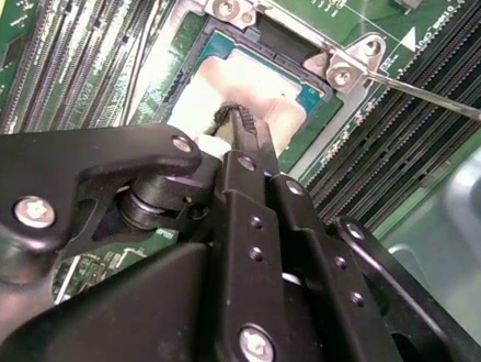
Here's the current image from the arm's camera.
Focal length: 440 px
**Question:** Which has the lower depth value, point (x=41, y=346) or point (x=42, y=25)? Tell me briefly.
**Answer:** Point (x=41, y=346) is closer to the camera.

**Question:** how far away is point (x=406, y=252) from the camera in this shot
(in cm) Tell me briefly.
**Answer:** I'd estimate 19.0 centimeters.

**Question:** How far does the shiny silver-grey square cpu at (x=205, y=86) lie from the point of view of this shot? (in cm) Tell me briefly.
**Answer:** Its depth is about 15.0 centimeters.

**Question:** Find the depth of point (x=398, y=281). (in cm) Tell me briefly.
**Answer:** It's 11.3 centimeters away.

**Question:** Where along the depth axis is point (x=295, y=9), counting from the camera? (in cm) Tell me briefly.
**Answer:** I'd estimate 14.4 centimeters.

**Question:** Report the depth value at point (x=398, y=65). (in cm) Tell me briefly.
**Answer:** Estimated at 15.7 centimeters.

